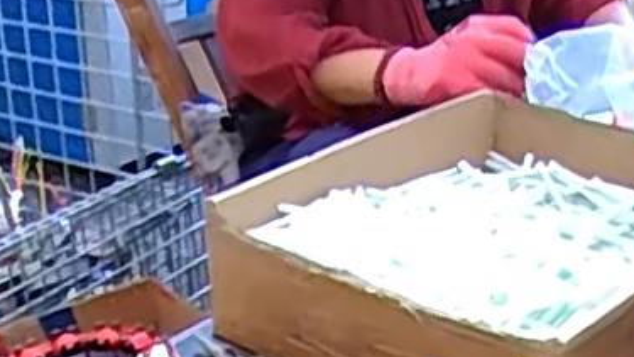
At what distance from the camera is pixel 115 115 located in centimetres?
147.6

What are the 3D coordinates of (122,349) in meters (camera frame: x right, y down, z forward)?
(-0.097, 0.085, 0.530)

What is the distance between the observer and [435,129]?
758 mm

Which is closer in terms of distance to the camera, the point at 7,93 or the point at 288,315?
the point at 288,315

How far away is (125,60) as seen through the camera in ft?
4.731

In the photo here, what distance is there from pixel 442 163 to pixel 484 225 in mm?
104

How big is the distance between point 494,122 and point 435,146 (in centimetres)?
6.5

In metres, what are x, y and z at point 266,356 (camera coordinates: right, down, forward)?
(-0.029, 0.103, 0.607)

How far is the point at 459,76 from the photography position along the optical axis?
90.7cm

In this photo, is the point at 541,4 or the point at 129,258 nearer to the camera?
the point at 541,4

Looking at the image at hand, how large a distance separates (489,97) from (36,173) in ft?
3.225

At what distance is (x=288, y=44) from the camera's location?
1.085 m

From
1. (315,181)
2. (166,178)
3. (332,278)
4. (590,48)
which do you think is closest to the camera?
(332,278)

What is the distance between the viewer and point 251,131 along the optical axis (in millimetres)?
1203

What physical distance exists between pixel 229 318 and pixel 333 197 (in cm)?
10.2

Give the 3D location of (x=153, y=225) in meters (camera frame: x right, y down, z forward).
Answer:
(-0.214, 0.063, 1.396)

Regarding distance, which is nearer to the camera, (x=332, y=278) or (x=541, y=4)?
(x=332, y=278)

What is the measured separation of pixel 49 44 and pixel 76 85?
7.2 cm

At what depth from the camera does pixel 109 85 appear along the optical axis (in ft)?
4.843

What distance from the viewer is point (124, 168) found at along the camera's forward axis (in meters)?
1.549

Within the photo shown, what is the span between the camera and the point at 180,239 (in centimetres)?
141.4

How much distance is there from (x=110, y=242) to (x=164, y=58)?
27.2 cm

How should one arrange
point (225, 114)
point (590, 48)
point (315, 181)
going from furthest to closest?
point (225, 114) → point (590, 48) → point (315, 181)
